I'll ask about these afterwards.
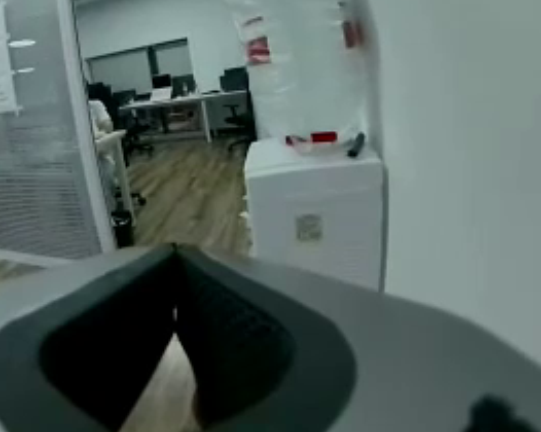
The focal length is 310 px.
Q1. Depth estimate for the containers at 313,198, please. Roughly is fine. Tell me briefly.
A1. 66 cm, roughly.

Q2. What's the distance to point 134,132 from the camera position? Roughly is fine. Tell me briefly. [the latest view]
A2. Estimated at 422 cm.

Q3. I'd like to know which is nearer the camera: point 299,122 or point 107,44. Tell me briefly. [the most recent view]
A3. Closer: point 299,122

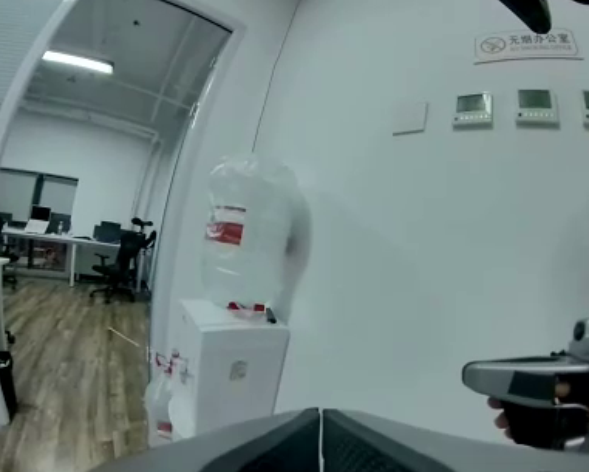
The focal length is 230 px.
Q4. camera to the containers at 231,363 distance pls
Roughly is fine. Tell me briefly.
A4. Close to 56 cm.

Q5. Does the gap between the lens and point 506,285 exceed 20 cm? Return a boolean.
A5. True

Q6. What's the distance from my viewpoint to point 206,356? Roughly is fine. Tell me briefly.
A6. 52 cm.

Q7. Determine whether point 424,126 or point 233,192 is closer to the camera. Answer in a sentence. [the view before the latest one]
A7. The closer one is point 424,126.

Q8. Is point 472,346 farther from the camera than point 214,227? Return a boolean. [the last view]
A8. False

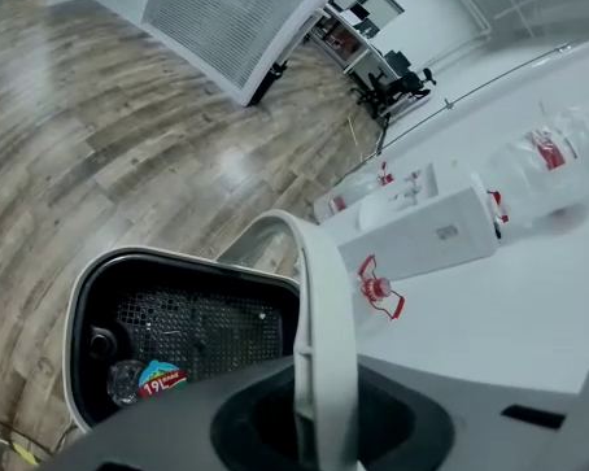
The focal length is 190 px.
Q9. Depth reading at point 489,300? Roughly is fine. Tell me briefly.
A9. Estimated at 38 cm.

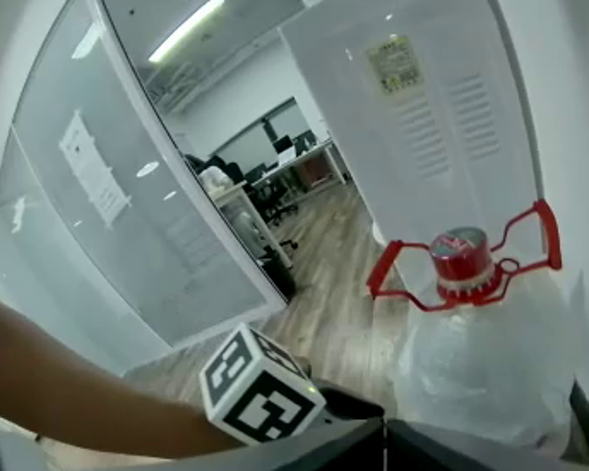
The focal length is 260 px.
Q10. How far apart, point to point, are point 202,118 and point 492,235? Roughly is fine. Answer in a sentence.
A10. I'd say 473 cm.

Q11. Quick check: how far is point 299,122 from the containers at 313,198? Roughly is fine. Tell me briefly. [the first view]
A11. About 16 cm.

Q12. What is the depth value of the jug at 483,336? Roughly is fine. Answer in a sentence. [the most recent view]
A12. It's 19 cm away.

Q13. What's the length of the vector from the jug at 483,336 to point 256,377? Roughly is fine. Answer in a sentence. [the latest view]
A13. They're about 21 cm apart.

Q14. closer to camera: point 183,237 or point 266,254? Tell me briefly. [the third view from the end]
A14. Should be point 266,254.

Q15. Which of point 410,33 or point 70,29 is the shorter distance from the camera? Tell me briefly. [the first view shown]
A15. Going with point 410,33.

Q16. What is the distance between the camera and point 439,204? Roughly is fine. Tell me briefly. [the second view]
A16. 44 cm.

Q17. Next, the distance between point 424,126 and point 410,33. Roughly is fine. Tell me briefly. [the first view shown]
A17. Straight line: 13 cm.

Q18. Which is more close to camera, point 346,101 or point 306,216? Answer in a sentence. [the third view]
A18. It looks like point 306,216 is nearer.

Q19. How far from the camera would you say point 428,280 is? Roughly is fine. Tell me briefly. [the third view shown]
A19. 61 cm.

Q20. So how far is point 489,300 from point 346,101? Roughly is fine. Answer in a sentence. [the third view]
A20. It's about 308 cm.

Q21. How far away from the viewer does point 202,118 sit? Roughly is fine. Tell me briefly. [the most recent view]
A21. Roughly 429 cm.

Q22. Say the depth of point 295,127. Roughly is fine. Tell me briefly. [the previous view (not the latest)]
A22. Close to 151 cm.

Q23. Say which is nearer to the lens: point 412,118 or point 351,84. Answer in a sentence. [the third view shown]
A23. Pretty sure it's point 412,118.

